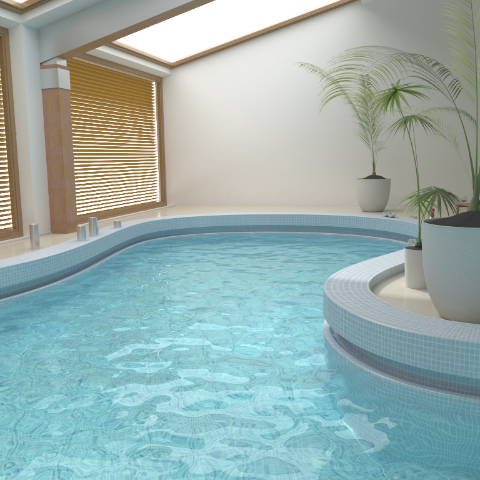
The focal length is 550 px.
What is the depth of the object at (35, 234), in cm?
711.8
